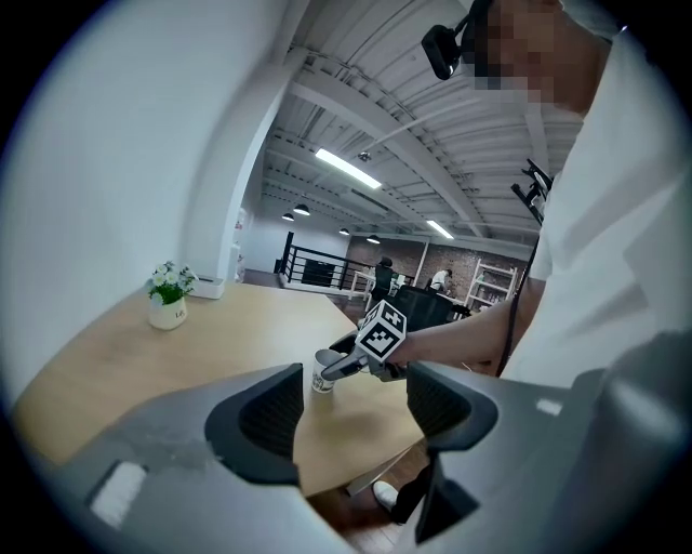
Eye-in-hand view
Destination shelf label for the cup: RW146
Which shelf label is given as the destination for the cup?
Shelf label RW146
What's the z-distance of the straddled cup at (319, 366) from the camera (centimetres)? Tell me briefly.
32 centimetres, roughly.
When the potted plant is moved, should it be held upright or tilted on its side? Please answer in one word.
Upright
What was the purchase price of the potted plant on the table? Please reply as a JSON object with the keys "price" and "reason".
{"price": null, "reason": "The price of the plant cannot be determined from the photo."}
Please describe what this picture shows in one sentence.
A person in a white shirt uses a hand-held gripper bearing a black-and-white marker cube to reach for a small cup on a light wooden table, with a potted plant nearby and an open office in the background.
